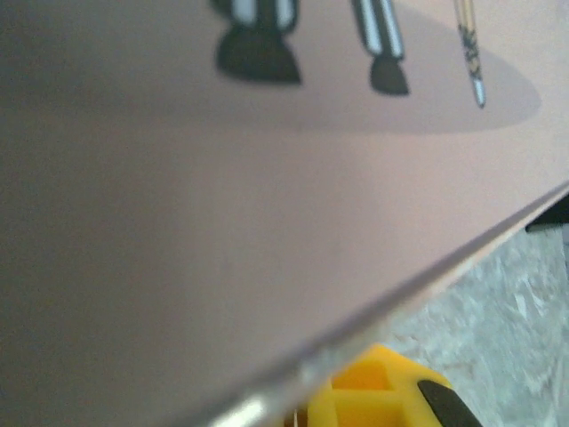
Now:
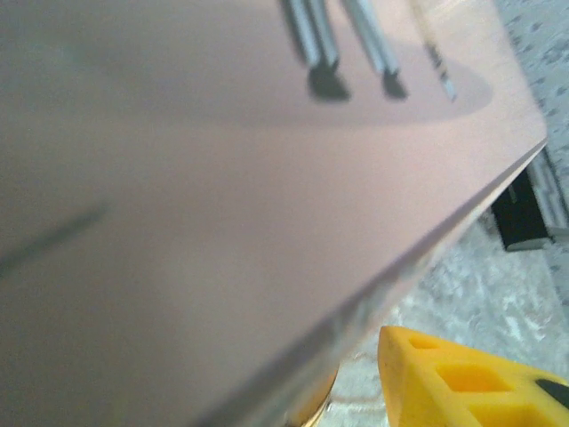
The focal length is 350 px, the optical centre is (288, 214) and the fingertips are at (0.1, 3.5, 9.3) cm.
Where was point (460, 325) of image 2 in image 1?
[476, 305]
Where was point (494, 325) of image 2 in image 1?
[505, 303]
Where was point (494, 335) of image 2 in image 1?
[503, 313]
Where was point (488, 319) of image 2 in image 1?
[500, 299]
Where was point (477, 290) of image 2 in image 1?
[495, 271]
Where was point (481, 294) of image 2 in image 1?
[498, 276]
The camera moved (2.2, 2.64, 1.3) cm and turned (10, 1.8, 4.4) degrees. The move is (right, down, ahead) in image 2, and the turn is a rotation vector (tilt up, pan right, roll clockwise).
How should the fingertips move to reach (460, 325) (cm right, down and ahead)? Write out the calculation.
Same point in image 1: (476, 305)
Lens distortion: small
Corrected for the turn = (476, 305) rotated by (-10, -1.8, -4.4) degrees = (482, 356)
Shift in y = 356 − 325 = 31 px
Pixels from centre = 356 − 214 = 142 px
Depth = (focal length × move down − pixels from centre × move ahead) ÷ shift = (350 × 2.64 − 142 × 1.3) ÷ 31 = (924 − 184.6) ÷ 31 = 739.4 ÷ 31 = 23.9 cm
Right of the camera = (x − centre x) × depth ÷ focal length = (460 − 288) × 23.9 ÷ 350 = 11.7 cm
Down from the camera = (y − centre y) × depth ÷ focal length = (325 − 214) × 23.9 ÷ 350 = 7.6 cm
From the fingertips = (right, down, depth) − fingertips = (11.7, 7.6, 23.9) − (0.1, 3.5, 9.3) = (11.6, 4.1, 14.6) cm
If I closed now, would that point be between the fingertips? no
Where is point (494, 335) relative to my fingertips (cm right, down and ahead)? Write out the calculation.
Same point in image 1: (503, 313)
Lens distortion: small
Corrected for the turn = (503, 313) rotated by (-10, -1.8, -4.4) degrees = (511, 363)
Shift in y = 363 − 335 = 28 px
Pixels from centre = 363 − 214 = 149 px
Depth = (focal length × move down − pixels from centre × move ahead) ÷ shift = (350 × 2.64 − 149 × 1.3) ÷ 28 = (924 − 193.7) ÷ 28 = 730.3 ÷ 28 = 26.1 cm
Right of the camera ≈ 15.6 cm
Down from the camera ≈ 9.2 cm
From the fingertips = (right, down, depth) − fingertips = (15.6, 9.2, 26.1) − (0.1, 3.5, 9.3) = (15.5, 5.7, 16.8) cm
If I closed now, would that point be between the fingertips? no
